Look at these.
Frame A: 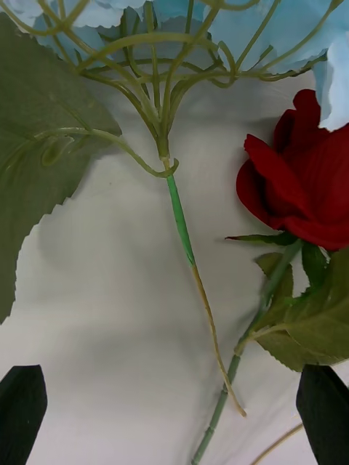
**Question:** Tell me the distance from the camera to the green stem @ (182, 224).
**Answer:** 14.3 cm

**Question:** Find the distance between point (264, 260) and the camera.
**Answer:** 17.0 cm

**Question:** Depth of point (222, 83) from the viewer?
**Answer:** 13.4 cm

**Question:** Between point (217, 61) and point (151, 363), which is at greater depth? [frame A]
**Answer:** point (151, 363)

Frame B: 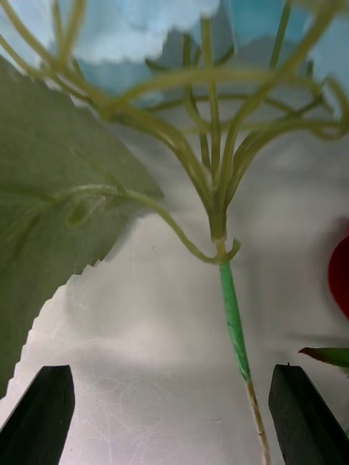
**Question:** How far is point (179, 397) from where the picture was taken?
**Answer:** 12.9 cm

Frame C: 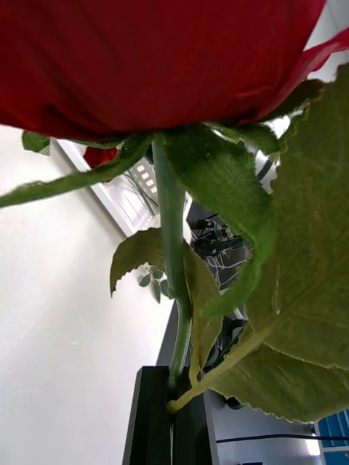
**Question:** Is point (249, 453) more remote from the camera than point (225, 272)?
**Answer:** no

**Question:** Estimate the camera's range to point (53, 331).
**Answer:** 43.2 cm

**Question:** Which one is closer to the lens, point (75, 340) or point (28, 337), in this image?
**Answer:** point (28, 337)

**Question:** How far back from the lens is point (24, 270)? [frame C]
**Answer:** 42.9 cm

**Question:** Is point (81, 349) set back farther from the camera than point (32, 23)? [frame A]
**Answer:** yes

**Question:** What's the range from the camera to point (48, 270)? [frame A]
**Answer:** 14.5 cm

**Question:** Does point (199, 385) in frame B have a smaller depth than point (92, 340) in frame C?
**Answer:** yes

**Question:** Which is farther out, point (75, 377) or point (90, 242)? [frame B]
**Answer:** point (75, 377)

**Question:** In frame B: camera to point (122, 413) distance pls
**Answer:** 13.4 cm

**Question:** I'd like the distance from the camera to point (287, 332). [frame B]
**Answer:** 11.6 cm

